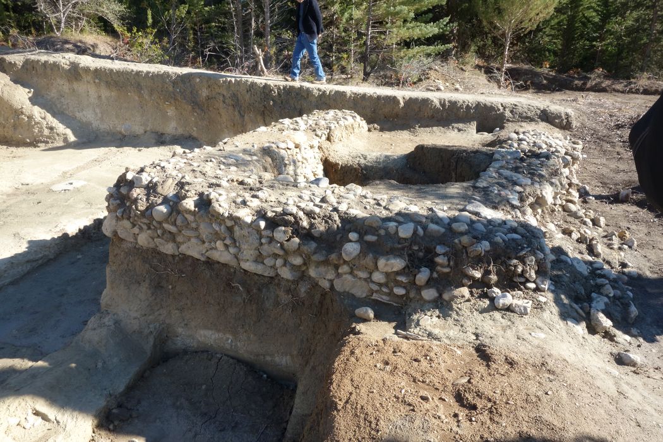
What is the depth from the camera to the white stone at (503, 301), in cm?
287.1
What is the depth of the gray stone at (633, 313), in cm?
323.2
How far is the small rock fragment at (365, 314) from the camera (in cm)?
295.3
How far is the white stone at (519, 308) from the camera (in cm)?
286.1
